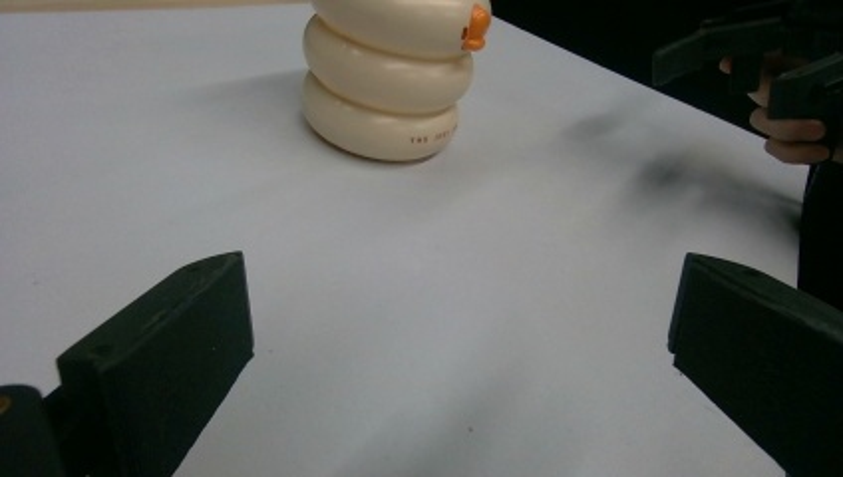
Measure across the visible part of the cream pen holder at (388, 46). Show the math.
Real span ~ 9.7 cm
Opposite edges: (305, 80), (470, 80)
Apparent span = 470 - 305 = 165 px
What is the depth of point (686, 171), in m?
0.37
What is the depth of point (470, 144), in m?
0.31
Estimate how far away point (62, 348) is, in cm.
14.3
